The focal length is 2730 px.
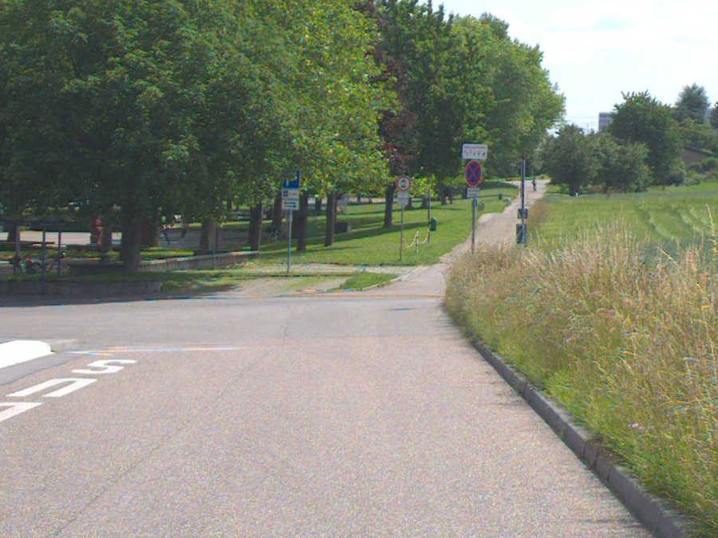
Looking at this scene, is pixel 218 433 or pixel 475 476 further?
pixel 218 433

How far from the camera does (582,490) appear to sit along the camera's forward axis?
16.2 meters

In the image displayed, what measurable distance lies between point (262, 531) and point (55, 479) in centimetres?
330

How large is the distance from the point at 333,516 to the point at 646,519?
65.9 inches

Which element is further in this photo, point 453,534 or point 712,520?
point 453,534

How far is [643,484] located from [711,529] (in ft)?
10.6

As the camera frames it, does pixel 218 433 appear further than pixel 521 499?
Yes

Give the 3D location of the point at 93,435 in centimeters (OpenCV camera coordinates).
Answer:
(-202, 126, 2092)

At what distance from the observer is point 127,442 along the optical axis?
20.0 metres

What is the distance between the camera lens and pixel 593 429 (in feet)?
65.8

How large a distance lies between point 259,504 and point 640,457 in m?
2.66

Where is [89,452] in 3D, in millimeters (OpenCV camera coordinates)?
(-1876, 1272, 19144)

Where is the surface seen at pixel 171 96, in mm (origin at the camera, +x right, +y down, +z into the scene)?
(-5488, -5035, 80100)

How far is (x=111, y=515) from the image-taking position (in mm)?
14697

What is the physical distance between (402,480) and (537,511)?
2.15 metres

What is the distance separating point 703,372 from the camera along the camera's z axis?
14490mm

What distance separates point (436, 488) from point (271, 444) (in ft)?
13.2

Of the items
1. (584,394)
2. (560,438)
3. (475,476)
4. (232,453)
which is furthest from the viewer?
(584,394)

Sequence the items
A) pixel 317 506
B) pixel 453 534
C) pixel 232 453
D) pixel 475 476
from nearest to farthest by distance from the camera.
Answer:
pixel 453 534, pixel 317 506, pixel 475 476, pixel 232 453

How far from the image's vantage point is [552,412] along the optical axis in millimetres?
23988

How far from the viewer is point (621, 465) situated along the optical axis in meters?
17.4

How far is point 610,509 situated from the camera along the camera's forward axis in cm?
1509

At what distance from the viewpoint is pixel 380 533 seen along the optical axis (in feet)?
45.3
